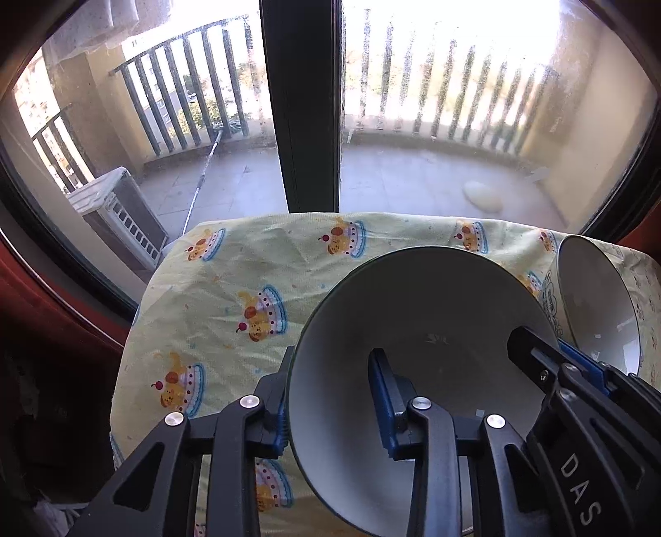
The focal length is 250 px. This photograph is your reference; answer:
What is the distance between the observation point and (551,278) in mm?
116

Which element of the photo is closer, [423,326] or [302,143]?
[423,326]

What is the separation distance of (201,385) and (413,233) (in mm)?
197

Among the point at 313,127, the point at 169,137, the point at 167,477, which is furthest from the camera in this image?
the point at 169,137

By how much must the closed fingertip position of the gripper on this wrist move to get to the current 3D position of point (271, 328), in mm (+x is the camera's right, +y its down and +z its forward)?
(-41, -8, 34)

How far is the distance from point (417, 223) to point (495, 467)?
0.196 metres

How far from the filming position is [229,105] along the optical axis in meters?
1.359

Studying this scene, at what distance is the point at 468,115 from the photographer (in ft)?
4.520

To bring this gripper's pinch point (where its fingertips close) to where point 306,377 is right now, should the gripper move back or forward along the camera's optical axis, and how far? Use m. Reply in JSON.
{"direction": "back", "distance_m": 0.042}

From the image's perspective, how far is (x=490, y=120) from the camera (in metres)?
1.369

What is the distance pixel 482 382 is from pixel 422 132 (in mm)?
1990

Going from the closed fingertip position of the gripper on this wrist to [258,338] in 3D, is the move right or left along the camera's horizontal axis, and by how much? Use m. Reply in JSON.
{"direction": "left", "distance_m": 0.048}

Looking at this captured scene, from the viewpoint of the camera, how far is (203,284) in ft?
0.566

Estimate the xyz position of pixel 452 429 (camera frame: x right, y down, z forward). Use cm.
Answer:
(3.6, 4.2, 6.2)

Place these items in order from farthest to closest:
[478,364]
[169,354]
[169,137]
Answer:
[169,137], [169,354], [478,364]

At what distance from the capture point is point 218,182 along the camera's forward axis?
1.371 m

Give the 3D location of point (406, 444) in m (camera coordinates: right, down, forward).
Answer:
(0.022, 0.047, 0.064)

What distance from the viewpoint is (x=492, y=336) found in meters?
0.113

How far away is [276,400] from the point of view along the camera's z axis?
0.262 feet

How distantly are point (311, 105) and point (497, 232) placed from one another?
23.8cm

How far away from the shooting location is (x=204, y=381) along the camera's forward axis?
14.2 centimetres

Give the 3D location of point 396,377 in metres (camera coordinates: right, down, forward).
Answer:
(0.025, 0.035, 0.093)

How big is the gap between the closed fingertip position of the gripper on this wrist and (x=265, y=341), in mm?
52

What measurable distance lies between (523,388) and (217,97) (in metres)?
2.051

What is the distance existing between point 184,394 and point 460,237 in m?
0.246
